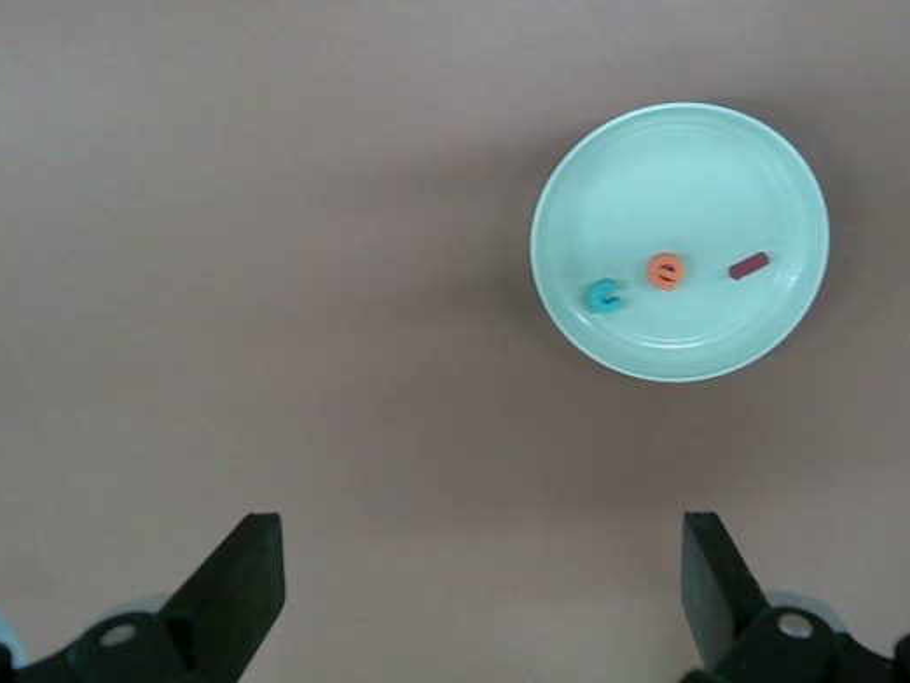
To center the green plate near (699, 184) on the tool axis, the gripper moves 12.7 centimetres to the right and 9.5 centimetres up.
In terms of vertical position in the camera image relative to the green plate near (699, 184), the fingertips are further down.
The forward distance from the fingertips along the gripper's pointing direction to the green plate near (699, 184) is 30.8 centimetres.
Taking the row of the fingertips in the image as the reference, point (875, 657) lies below it.
